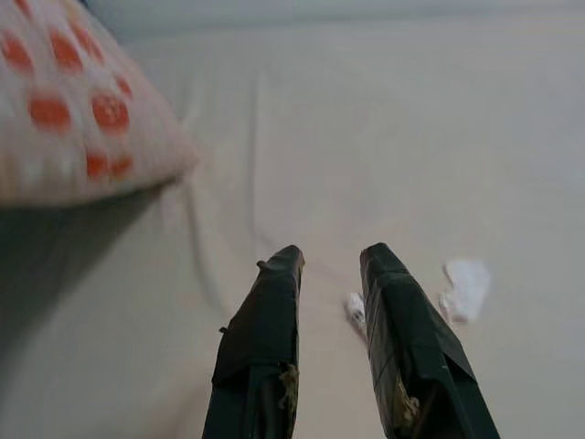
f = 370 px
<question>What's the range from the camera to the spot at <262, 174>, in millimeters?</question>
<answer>The distance between the lens and the spot at <262, 174> is 494 mm.</answer>
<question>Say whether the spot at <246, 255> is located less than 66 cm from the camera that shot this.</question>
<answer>yes</answer>
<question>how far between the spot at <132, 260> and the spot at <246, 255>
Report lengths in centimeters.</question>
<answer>As the crow flies, the spot at <132, 260> to the spot at <246, 255> is 12.9 cm.</answer>
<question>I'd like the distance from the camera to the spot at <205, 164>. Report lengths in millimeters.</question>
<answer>From where the picture was taken, the spot at <205, 164> is about 519 mm away.</answer>
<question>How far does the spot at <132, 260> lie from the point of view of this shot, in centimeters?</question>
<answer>Looking through the camera, the spot at <132, 260> is about 41.7 cm away.</answer>
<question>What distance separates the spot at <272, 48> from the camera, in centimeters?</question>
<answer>From the viewpoint of this photo, the spot at <272, 48> is 77.8 cm away.</answer>
